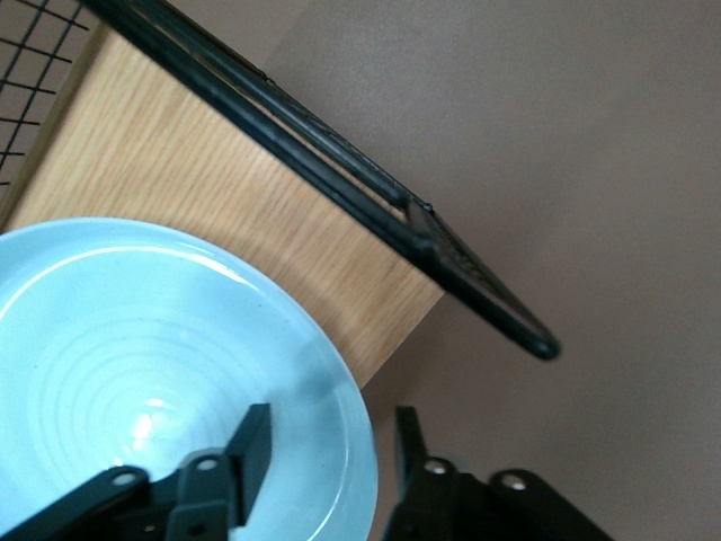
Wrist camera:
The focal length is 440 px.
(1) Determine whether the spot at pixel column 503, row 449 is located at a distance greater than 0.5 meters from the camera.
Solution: no
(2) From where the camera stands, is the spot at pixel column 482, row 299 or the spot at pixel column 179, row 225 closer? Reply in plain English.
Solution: Of the two, the spot at pixel column 482, row 299 and the spot at pixel column 179, row 225, the one nearest the camera is the spot at pixel column 482, row 299.
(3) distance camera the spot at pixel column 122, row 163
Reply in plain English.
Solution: The estimated depth of the spot at pixel column 122, row 163 from the camera is 0.16 meters.
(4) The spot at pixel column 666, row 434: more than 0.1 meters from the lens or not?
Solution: yes
